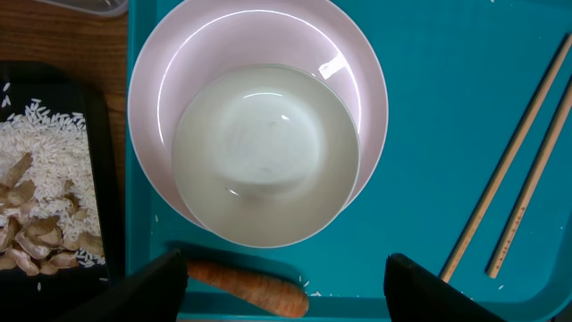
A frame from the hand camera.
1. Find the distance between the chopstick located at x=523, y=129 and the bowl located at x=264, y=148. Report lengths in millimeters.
Estimated: 228 mm.
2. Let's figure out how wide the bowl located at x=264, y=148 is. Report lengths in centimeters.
Something like 12.5 cm.
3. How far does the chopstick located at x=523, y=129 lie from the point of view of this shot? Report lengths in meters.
The chopstick located at x=523, y=129 sits about 0.254 m away.
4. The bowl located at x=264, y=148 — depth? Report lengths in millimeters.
Maybe 232 mm.
